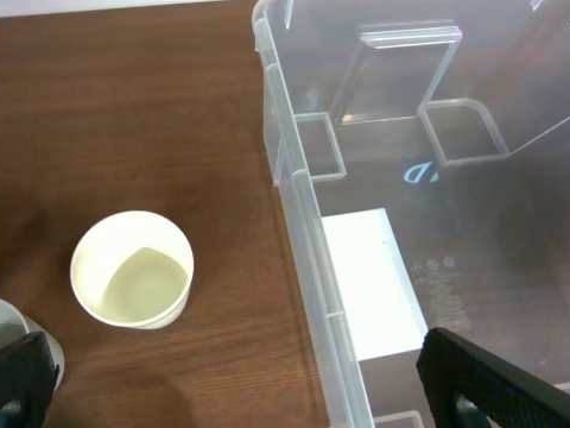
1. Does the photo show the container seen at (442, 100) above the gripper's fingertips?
yes
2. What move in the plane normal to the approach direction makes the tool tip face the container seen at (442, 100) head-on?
212mm right, 3mm up
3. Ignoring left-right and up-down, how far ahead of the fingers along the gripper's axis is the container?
346mm
